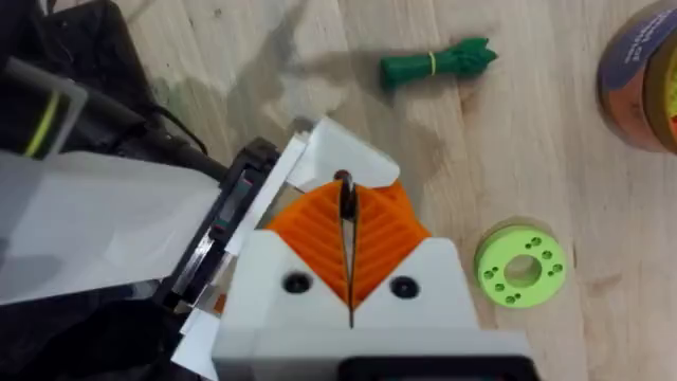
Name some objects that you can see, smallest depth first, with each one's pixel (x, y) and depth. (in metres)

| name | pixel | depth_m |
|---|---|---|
| jar | [637, 80] | 0.298 |
| green rubber-banded bundle | [470, 57] | 0.333 |
| lime green disc | [517, 266] | 0.412 |

